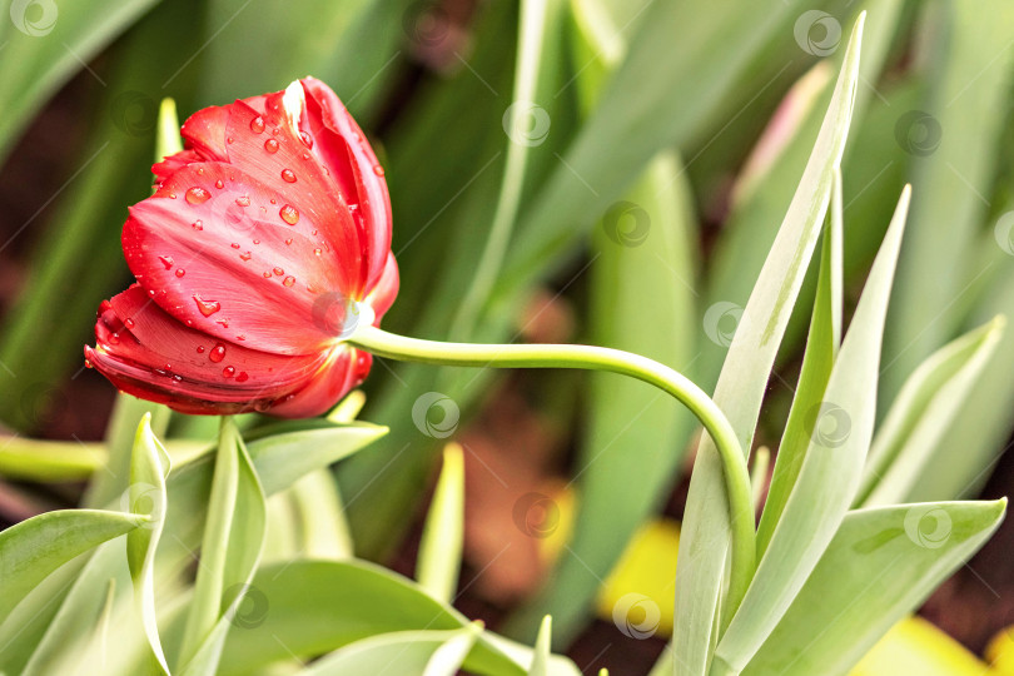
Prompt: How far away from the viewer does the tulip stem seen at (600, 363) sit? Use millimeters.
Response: About 278 mm.

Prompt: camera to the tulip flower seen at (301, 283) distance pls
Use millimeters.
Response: About 278 mm.

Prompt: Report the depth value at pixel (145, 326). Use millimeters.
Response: About 273 mm.

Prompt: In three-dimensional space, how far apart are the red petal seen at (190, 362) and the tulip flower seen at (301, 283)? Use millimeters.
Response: About 28 mm.

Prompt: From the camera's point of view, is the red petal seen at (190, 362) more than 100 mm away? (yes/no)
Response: Yes.

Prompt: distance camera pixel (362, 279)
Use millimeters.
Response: About 291 mm.

